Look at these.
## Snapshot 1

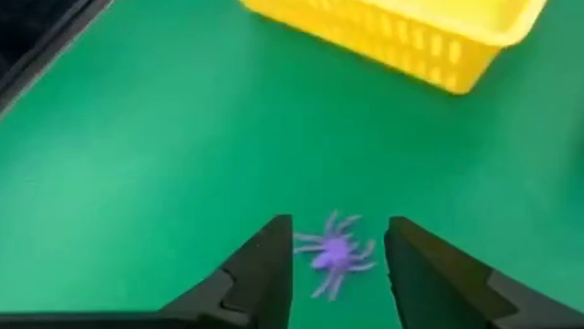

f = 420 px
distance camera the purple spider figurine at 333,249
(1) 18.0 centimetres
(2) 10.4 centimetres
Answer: (1)
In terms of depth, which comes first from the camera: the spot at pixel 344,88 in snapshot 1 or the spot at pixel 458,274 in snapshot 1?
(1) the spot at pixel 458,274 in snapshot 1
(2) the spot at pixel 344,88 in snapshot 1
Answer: (1)
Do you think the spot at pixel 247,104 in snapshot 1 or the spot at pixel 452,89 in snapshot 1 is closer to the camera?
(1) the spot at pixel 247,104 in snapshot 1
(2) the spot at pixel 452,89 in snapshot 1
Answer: (2)
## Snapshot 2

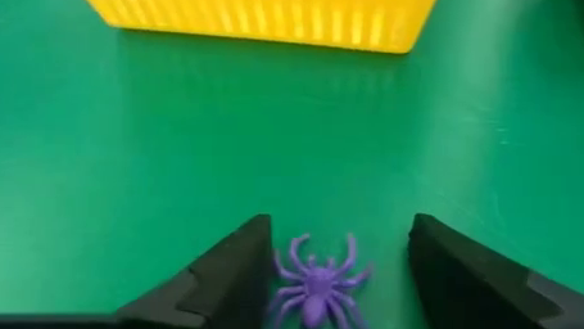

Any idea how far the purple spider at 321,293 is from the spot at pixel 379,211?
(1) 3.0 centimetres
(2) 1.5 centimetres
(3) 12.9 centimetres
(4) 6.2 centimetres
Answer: (1)
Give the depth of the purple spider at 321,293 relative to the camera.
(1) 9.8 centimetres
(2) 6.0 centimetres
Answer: (1)
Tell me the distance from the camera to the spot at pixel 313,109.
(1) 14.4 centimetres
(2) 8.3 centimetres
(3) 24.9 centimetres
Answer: (1)
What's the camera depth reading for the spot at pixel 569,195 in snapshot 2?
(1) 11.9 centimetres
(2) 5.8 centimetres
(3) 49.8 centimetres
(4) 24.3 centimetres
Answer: (1)
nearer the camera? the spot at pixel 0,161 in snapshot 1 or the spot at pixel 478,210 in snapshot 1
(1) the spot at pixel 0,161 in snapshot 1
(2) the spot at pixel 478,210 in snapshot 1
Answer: (2)
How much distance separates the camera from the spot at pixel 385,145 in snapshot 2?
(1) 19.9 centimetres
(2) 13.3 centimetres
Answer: (2)
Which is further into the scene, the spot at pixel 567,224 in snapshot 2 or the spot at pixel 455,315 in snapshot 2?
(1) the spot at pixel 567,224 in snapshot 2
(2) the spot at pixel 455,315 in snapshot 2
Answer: (1)
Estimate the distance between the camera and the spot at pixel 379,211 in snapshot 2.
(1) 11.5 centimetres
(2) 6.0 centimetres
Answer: (1)
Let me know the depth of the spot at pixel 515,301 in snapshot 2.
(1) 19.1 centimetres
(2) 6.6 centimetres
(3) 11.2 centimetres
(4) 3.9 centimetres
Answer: (2)
